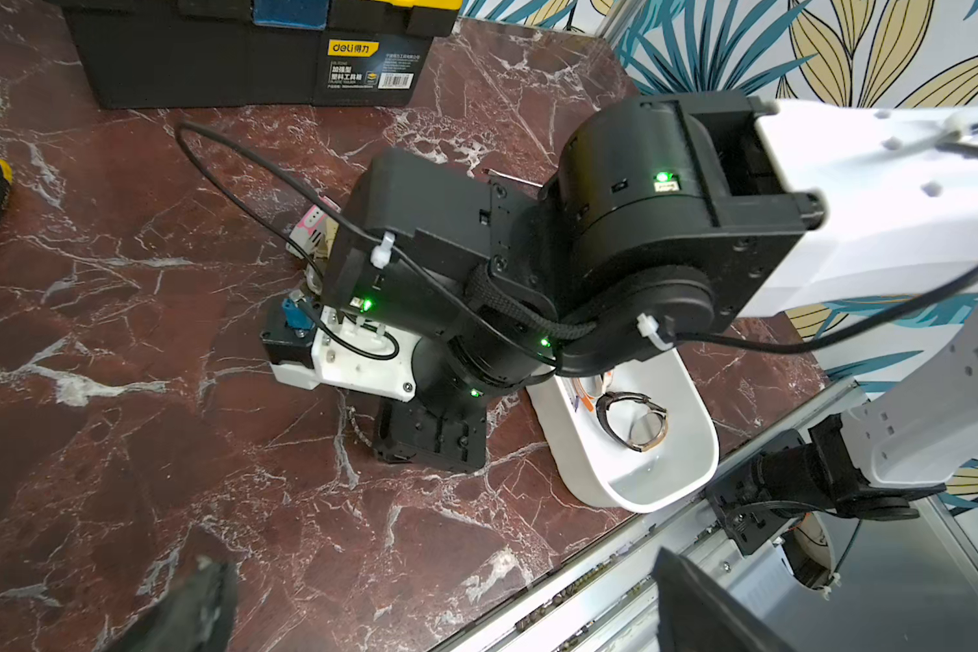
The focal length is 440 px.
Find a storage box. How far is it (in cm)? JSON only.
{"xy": [200, 23], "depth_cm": 36.6}
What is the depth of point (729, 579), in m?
0.438
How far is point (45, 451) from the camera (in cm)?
28.7
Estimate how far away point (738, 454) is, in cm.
52.2
